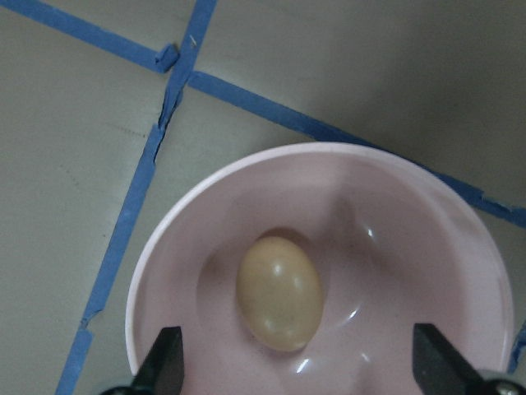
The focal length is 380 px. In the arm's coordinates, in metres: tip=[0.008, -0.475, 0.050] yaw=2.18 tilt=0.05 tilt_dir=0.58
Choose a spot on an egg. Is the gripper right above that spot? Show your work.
Egg: at (278, 284)
Where the gripper would land: (291, 312)
Offset right in the picture ≈ -0.007 m
Offset up in the picture ≈ 0.013 m
Picture right, in the arm's axes = (cos(yaw), sin(yaw)) = (cos(2.18), sin(2.18)) = (-0.572, 0.820)
Picture up, in the arm's axes = (-sin(yaw), cos(yaw)) = (-0.820, -0.572)
Move = offset right · picture right + offset up · picture up = -0.007 · (-0.572, 0.820) + 0.013 · (-0.820, -0.572) = (-0.007, -0.013) m
New position = tip + move = (0.008, -0.475) + (-0.007, -0.013) = (0.001, -0.488) m
Length of the move = √((-0.007)² + (-0.013)²) = 0.015 m
Lined up (within 0.02 m)? 0.015 < 0.02, so yes
